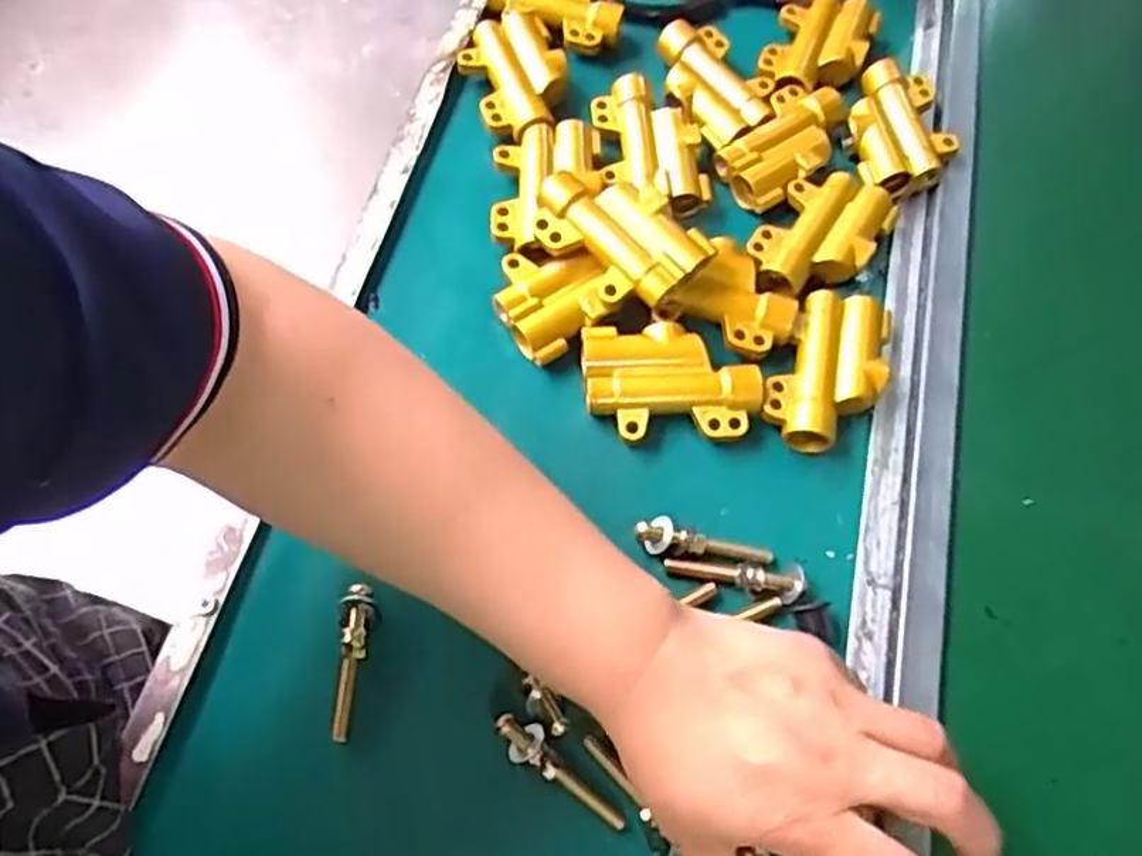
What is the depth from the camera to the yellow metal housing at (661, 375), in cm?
41.7
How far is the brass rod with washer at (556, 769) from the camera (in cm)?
34.1
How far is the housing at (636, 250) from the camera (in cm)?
42.2
